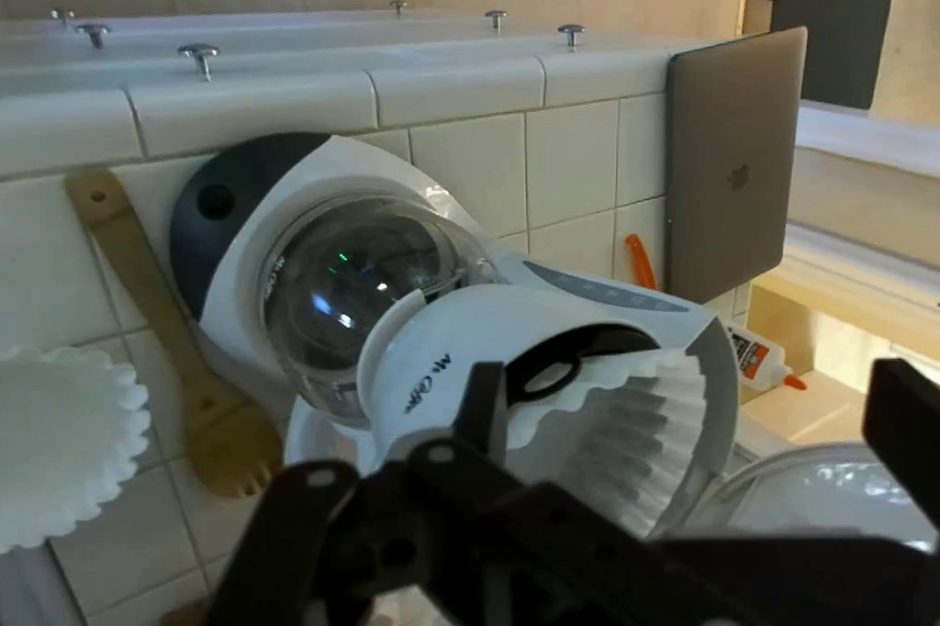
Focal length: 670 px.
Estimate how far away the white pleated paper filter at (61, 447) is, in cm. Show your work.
Physical span ≈ 12.5 cm
Opposite edges: (61, 349), (61, 534)
Span in pixels = 534 − 349 = 185 px
Depth = focal length × physical span / span in pixels = 670 × 12.5 / 185 = 45.3 cm
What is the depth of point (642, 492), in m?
0.362
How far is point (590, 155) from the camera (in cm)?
67.9
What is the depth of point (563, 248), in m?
0.699
